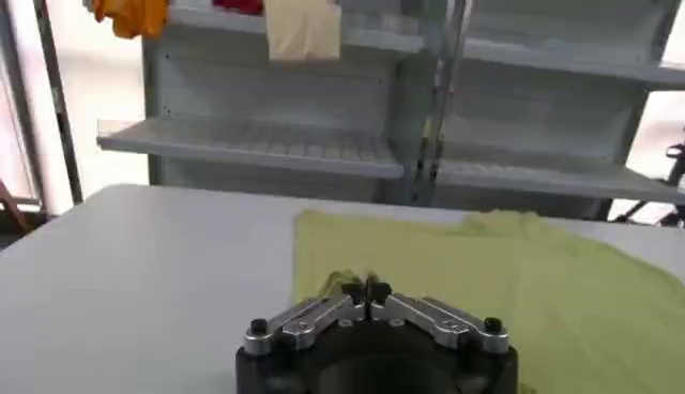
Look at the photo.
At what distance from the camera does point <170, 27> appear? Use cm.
Around 123.0 centimeters.
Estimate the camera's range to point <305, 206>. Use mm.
Around 580 millimeters.
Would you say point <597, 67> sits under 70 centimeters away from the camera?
No.
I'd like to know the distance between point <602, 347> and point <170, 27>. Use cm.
Around 144.7 centimeters.
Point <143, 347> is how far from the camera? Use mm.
Around 288 millimeters.
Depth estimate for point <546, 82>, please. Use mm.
Around 1358 millimeters.
